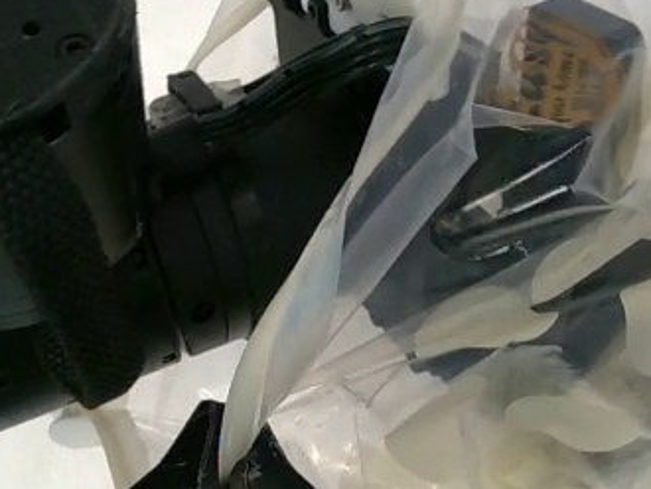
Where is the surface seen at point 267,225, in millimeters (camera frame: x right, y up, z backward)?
(-13, 4, -165)

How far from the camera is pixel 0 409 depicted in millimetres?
157

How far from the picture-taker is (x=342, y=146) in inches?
6.78

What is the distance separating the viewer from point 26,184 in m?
0.102

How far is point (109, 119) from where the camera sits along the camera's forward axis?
0.109 meters

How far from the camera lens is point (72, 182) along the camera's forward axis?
0.107 metres

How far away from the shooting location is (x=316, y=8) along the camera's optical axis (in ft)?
0.636

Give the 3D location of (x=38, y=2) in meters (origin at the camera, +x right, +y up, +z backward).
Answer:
(-0.037, 0.031, -0.100)

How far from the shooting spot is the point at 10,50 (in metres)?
0.097

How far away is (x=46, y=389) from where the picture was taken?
0.526 feet

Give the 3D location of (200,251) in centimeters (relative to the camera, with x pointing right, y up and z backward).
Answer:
(-2.6, -0.2, -16.2)

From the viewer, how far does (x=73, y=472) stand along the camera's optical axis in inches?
15.21
